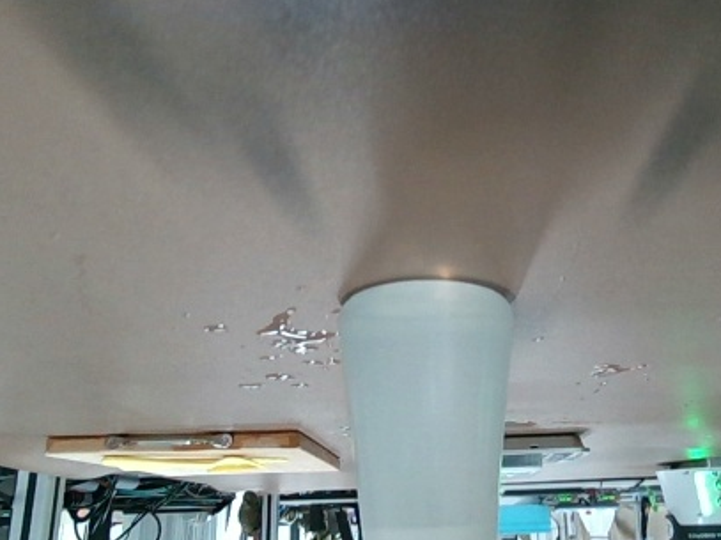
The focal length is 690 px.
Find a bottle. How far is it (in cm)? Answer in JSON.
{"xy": [424, 478], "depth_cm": 23.5}
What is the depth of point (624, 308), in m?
0.301
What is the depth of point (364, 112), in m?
0.148
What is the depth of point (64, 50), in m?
0.125
